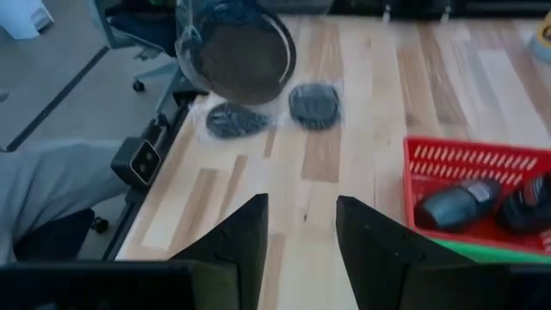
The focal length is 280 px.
### How far from the camera would you say point x=244, y=178 is?
a. 51.7 cm
b. 35.4 cm
b

### From the camera, how far is point x=369, y=253?
a. 7.6 cm
b. 3.3 cm
c. 2.1 cm
d. 5.0 cm
a

### what depth is point x=147, y=67 at
a. 430.2 cm
b. 199.5 cm
c. 2000.2 cm
d. 927.6 cm
b

### Could you check if point x=523, y=240 is closer to the camera than 10 cm?
a. No
b. Yes
a

### How much farther from the camera is point x=84, y=131 than point x=28, y=165?
a. 101.5 cm
b. 46.4 cm
a

### depth from camera for point x=196, y=96
a. 45.6 cm
b. 29.5 cm
a

